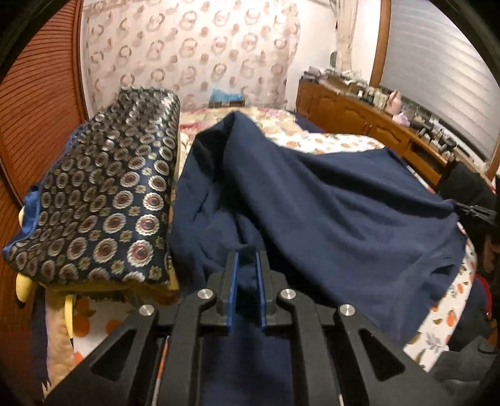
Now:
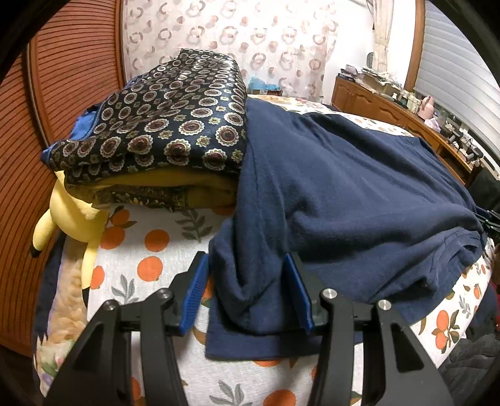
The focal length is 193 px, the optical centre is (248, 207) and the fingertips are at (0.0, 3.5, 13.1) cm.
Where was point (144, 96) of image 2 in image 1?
[73, 179]
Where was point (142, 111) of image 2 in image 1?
[73, 200]
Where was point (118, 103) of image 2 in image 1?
[53, 187]
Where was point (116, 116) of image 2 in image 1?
[54, 203]
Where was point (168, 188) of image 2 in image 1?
[110, 291]
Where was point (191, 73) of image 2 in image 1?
[119, 135]
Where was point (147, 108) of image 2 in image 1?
[76, 196]
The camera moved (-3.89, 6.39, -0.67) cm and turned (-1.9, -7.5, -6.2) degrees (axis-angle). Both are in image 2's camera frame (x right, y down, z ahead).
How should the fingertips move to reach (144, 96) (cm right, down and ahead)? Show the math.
In image 1: (73, 179)
Lens distortion: too large to triangulate
Estimated depth ≈ 14.9 cm
Right of the camera ≈ -10.4 cm
Down from the camera ≈ -11.2 cm
Offset = (right, down, depth) - fingertips = (-10.4, -11.2, 14.9) - (0.0, 3.5, 13.1) = (-10.4, -14.7, 1.8) cm
Between the fingers? no
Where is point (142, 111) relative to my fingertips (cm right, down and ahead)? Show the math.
In image 1: (73, 200)
Lens distortion: too large to triangulate
Estimated depth ≈ 14.3 cm
Right of the camera ≈ -9.8 cm
Down from the camera ≈ -9.0 cm
Offset = (right, down, depth) - fingertips = (-9.8, -9.0, 14.3) - (0.0, 3.5, 13.1) = (-9.8, -12.5, 1.2) cm
Between the fingers? no
